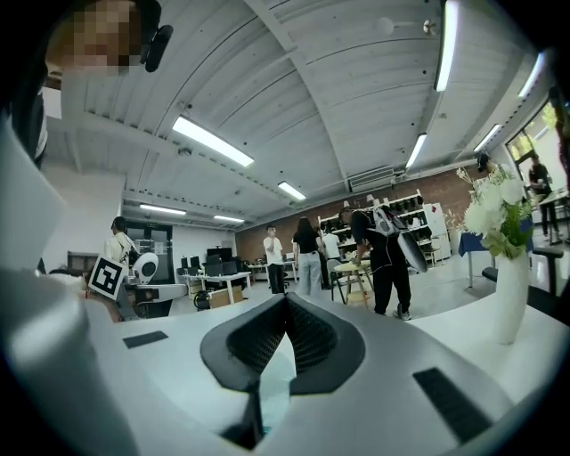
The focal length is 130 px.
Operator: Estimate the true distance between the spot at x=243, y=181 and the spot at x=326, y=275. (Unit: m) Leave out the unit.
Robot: 3.10
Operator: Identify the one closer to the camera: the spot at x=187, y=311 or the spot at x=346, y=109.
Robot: spot at x=346, y=109
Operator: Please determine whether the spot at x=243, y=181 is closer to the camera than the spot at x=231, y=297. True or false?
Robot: false
